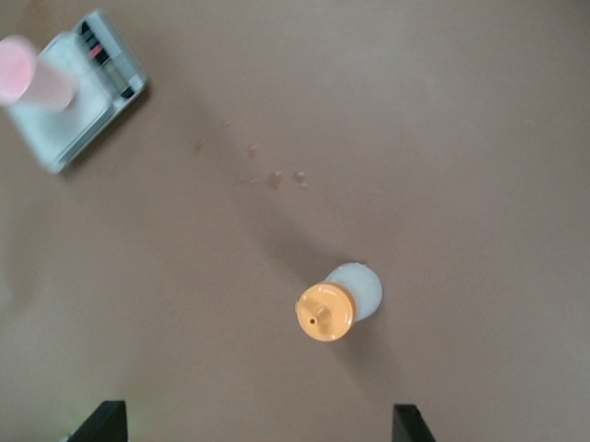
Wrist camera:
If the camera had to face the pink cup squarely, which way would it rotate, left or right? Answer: Left.
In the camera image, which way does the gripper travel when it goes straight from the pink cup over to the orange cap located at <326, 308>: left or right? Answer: Right.
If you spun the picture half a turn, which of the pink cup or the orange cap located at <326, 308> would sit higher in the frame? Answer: The orange cap.
